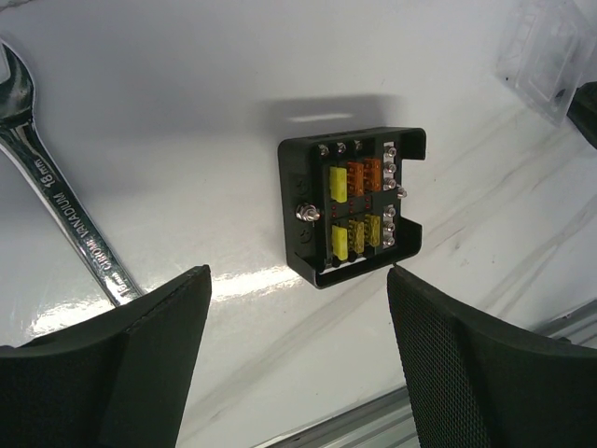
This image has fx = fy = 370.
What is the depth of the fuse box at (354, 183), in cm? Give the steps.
Real size ≈ 8.8 cm
Edges: (350, 132), (361, 273)
Apparent size = √((361 − 350)² + (273 − 132)²) = 141 px
Distance from the camera = focal length × real size ÷ apparent size = 370 × 8.8 ÷ 141 = 23.1 cm
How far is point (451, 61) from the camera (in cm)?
26.1
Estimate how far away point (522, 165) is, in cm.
34.3
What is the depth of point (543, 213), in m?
0.386
